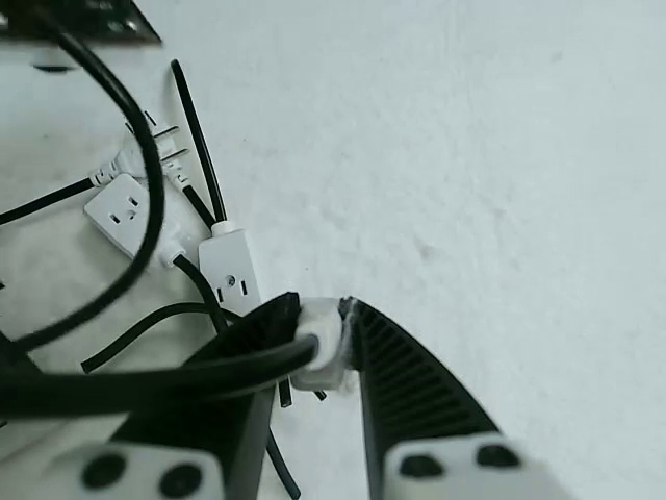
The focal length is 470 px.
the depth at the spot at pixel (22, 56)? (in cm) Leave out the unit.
29.6
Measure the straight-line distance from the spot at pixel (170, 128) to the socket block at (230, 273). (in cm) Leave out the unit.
10.8
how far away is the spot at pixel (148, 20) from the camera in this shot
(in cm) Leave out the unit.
30.7
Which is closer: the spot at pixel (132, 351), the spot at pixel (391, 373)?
spot at pixel (391, 373)
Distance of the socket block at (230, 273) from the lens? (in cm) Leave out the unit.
22.0
